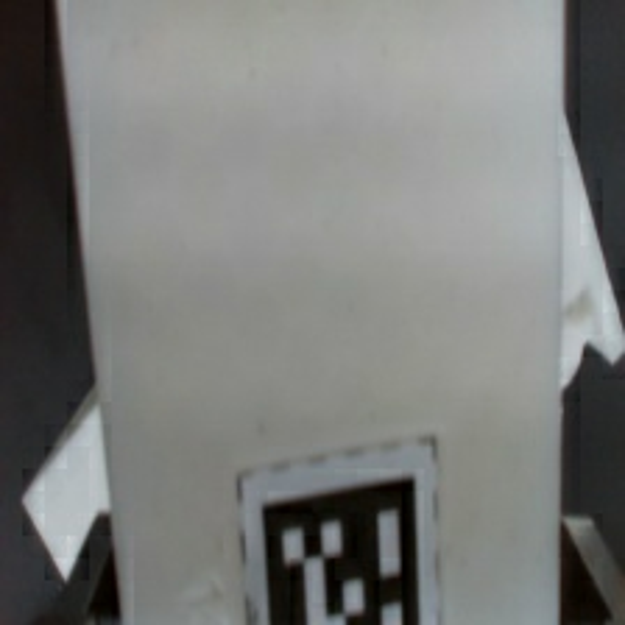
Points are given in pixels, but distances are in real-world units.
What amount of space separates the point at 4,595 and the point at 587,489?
32.7cm

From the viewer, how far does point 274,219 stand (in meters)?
0.065

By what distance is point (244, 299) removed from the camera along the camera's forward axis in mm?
66

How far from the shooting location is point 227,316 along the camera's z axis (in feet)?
0.218

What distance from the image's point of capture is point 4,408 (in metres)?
0.231

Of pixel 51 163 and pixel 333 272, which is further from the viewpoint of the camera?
pixel 51 163

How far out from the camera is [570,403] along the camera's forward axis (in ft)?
0.778

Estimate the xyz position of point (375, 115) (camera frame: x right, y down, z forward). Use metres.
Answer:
(0.009, -0.016, 0.065)

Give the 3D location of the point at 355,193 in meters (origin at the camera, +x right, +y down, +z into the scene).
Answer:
(0.006, -0.010, 0.066)

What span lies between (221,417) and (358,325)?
0.023 metres

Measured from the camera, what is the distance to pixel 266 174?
0.212 ft

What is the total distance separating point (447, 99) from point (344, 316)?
0.93 inches

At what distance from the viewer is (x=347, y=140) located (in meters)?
0.065

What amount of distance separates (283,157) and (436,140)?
2.3 cm

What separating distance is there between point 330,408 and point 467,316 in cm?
2.3

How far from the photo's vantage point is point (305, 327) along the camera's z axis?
0.067 m

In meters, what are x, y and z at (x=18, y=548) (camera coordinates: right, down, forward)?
(-0.164, 0.074, 0.241)

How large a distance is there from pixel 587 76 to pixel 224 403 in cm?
22.0

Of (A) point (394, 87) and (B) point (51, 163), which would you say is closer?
(A) point (394, 87)

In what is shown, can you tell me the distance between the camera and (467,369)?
0.227ft
